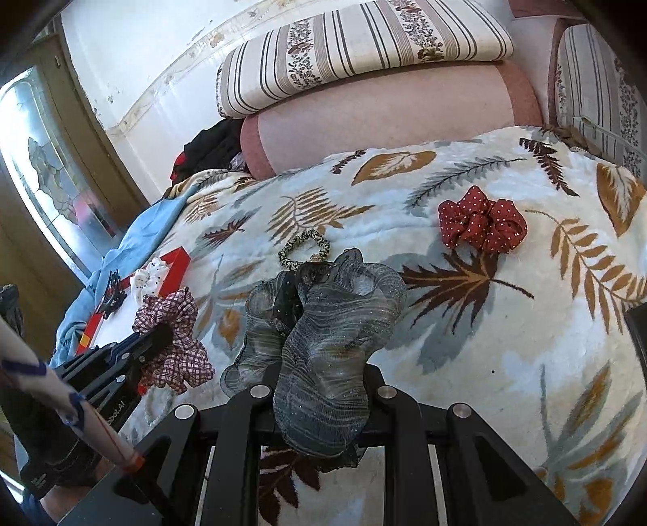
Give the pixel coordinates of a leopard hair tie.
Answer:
(303, 249)

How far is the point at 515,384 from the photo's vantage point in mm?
110

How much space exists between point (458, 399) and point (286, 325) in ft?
0.377

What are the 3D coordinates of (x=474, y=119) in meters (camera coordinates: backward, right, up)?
(-0.374, 0.335, 0.344)

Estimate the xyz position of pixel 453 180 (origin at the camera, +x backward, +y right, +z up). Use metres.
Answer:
(-0.285, 0.184, 0.136)

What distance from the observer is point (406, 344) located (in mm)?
167

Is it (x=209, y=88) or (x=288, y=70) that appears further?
(x=209, y=88)

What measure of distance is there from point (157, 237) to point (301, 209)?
43.3 cm

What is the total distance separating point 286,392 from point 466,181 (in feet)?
1.097

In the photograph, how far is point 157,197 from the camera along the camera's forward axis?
1.162 metres

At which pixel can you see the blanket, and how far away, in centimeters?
[526,344], 12.3 centimeters

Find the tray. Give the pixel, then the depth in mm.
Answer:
(178,261), 359 mm

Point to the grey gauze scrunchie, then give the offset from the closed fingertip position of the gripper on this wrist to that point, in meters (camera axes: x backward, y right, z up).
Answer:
[320,344], offset (0.051, -0.001, 0.016)

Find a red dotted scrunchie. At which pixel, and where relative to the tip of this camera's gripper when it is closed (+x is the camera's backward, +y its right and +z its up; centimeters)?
(483, 225), offset (-5.2, 14.5, 8.4)

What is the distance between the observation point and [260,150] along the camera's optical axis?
58.6cm

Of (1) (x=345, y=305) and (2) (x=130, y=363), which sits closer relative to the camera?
(1) (x=345, y=305)

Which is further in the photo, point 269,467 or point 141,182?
point 141,182

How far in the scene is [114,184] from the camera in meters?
0.911

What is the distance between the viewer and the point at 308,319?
3.47 inches

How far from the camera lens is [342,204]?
0.332 meters

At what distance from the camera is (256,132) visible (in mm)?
561

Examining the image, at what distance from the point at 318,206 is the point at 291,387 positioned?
0.315m
